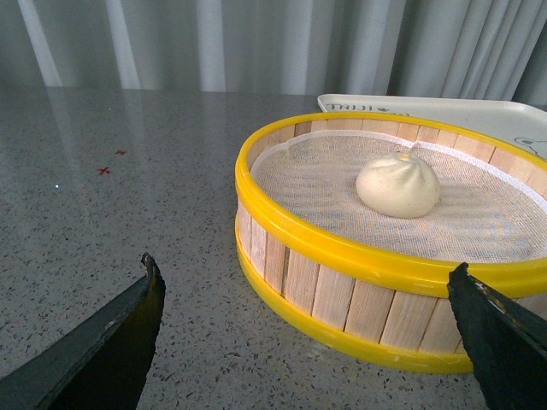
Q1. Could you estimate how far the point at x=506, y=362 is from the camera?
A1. 7.9 cm.

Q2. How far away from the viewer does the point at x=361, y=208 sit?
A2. 25.3 cm.

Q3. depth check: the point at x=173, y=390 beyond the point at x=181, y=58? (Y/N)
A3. N.

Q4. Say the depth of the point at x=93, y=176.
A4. 33.9 cm.

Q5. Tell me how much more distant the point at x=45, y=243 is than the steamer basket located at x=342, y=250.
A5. 9.3 cm.

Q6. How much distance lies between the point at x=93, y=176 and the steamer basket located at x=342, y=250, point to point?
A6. 28.6 cm.

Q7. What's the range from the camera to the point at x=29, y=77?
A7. 63.3 cm.

